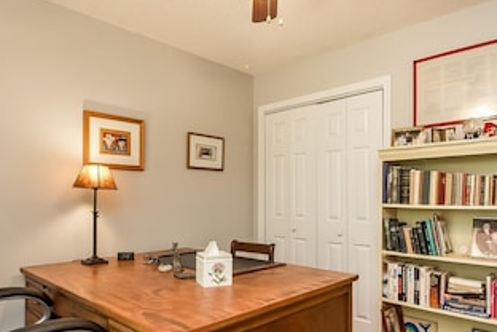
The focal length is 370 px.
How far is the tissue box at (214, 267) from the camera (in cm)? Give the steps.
Endpoints: (196, 269), (233, 269)
Real size ≈ 16.9 cm
Size in pixels = 233 - 196 = 37 px
Depth = focal length × real size / size in pixels = 370 × 16.9 / 37 = 169.0 cm
